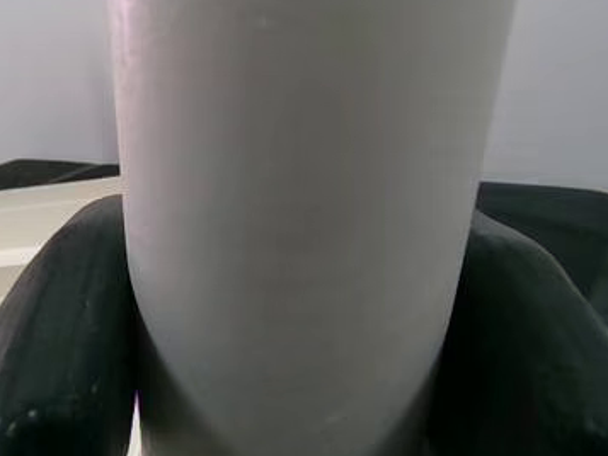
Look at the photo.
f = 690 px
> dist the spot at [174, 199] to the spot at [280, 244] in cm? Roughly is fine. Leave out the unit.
1
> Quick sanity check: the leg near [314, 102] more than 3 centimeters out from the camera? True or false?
true
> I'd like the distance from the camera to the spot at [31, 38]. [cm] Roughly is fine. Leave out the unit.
72
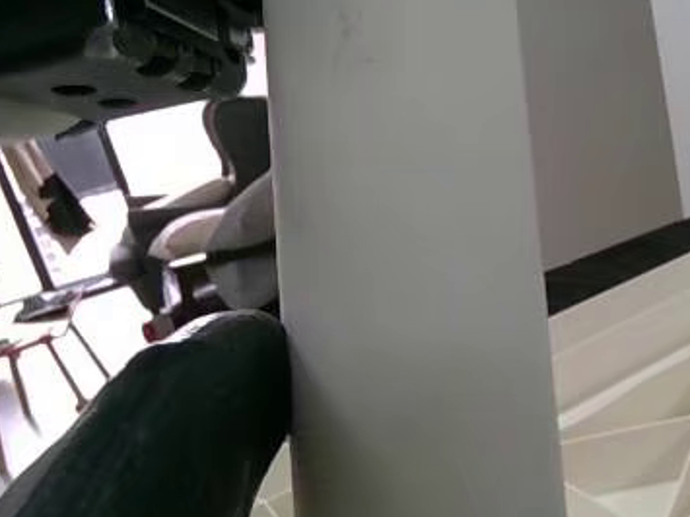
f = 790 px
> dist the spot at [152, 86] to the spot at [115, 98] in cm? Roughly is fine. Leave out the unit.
1
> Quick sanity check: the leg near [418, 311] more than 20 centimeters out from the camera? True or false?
false
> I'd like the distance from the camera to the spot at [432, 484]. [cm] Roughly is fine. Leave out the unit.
8
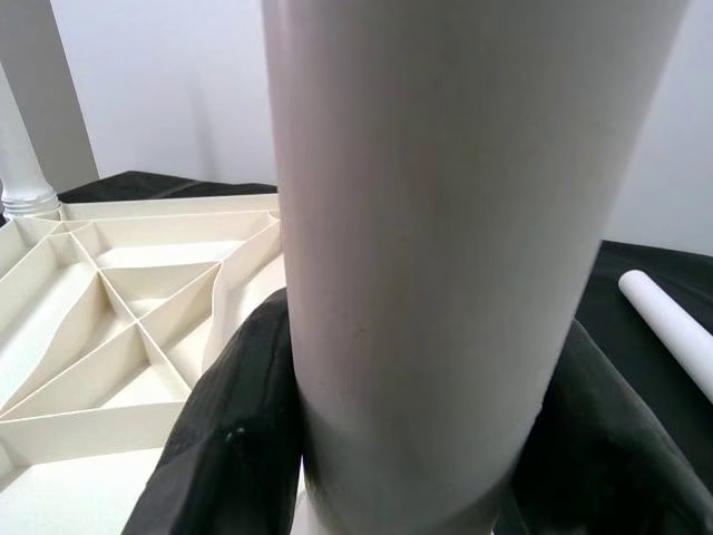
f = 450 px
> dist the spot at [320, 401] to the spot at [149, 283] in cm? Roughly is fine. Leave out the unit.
30
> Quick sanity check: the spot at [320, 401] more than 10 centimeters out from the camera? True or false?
false
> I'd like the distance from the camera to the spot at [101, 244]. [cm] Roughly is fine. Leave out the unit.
43
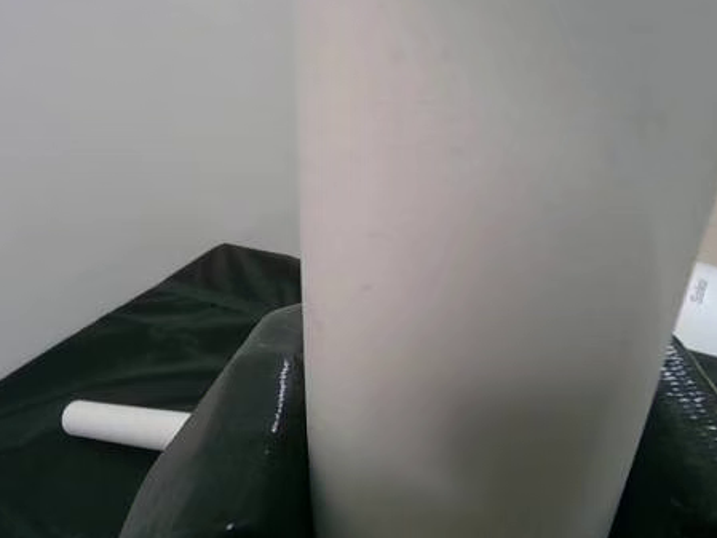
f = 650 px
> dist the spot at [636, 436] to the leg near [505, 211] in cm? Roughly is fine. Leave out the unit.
3
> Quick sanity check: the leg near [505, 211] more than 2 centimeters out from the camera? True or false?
true
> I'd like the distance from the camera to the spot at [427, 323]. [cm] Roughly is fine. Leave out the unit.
5
